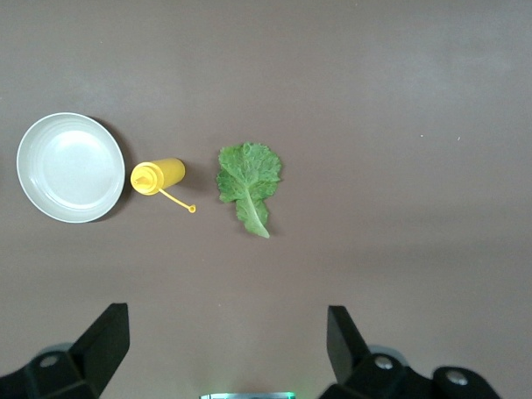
The lettuce leaf: does the gripper go up or down in its camera picture to point straight at it?
Answer:
up
Project the fingertip-to-lettuce leaf vector onto the approach axis: how long is it?
Answer:
43.8 cm
distance from fingertips to the yellow squeeze bottle?
Answer:
34.7 cm
